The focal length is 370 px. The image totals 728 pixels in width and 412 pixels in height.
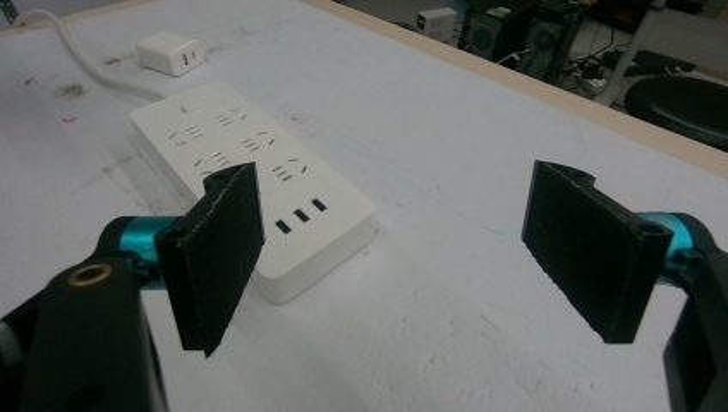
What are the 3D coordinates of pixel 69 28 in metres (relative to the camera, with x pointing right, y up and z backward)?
(-0.376, 0.227, -0.475)

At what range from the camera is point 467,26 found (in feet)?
4.833

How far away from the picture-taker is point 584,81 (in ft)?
5.485

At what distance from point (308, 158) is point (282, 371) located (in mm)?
144

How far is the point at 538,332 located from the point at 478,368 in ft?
0.150

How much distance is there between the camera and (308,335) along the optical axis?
8.44 inches

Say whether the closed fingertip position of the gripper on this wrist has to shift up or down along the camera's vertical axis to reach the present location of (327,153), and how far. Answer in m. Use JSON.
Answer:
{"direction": "up", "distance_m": 0.052}

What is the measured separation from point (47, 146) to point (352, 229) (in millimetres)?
286

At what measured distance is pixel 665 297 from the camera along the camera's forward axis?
24.0 centimetres

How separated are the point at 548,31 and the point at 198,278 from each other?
5.590ft

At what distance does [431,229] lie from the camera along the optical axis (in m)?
0.271

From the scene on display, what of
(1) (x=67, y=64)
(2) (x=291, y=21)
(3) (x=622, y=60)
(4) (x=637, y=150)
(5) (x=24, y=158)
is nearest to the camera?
(5) (x=24, y=158)

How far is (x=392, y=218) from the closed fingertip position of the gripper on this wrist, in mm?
165

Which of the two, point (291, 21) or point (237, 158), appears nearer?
point (237, 158)

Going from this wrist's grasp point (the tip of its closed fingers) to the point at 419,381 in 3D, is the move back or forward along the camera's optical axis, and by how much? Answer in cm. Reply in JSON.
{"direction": "forward", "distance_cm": 8.7}

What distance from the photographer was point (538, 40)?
58.20 inches

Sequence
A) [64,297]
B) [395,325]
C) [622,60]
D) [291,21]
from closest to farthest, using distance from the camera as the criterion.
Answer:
[64,297] → [395,325] → [291,21] → [622,60]

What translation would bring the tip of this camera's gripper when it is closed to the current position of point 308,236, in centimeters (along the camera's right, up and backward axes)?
(-4.2, -1.2, -11.3)

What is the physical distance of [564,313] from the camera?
0.752 feet

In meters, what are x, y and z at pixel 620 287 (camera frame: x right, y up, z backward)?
(0.053, -0.017, -0.076)

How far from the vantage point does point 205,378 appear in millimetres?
196

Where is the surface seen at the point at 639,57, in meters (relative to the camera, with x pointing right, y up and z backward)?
(1.296, 0.695, -1.738)

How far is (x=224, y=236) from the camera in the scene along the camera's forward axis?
86 mm

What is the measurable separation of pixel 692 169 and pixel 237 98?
407 mm

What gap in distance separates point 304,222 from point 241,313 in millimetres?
66

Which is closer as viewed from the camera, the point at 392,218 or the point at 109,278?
the point at 109,278

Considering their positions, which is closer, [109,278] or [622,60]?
[109,278]
